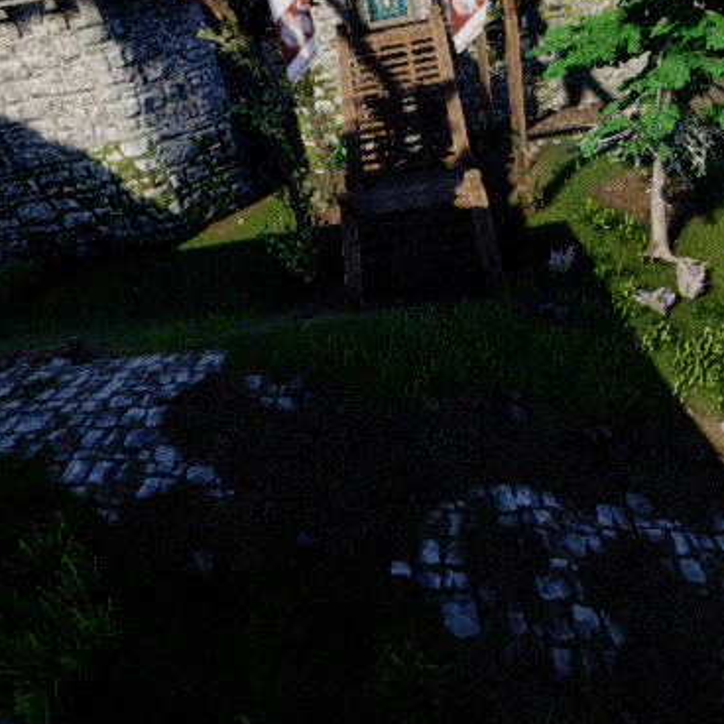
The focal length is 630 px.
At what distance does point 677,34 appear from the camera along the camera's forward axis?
33.2 ft

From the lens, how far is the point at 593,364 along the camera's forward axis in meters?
9.80

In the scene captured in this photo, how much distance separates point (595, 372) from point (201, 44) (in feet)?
59.9

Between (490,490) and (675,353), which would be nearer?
(490,490)

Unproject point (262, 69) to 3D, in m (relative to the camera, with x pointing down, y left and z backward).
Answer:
(-6.62, 2.20, -13.79)

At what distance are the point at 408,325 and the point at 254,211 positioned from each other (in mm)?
14394

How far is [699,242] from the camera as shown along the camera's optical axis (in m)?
14.0

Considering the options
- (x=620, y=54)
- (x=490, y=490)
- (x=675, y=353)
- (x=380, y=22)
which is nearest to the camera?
(x=490, y=490)

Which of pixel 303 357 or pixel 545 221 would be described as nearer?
pixel 303 357

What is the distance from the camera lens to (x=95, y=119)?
2022 cm

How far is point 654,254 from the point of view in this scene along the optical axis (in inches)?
540

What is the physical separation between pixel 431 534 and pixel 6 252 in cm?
2141

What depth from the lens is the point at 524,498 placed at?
830 cm

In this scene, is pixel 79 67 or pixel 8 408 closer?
pixel 8 408

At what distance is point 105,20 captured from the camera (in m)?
18.6

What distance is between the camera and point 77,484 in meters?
8.15

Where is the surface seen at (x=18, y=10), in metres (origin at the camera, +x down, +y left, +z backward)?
(-10.41, 10.05, -18.41)

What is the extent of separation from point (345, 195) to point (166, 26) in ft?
34.8

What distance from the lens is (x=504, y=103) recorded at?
2346 cm

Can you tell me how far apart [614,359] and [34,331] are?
1581 centimetres

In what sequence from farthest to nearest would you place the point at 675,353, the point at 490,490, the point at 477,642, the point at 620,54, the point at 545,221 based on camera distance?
the point at 545,221 > the point at 620,54 > the point at 675,353 > the point at 490,490 > the point at 477,642

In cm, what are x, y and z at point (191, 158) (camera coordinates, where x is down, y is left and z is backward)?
(-719, 586, -2184)

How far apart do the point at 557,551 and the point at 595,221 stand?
30.6 feet
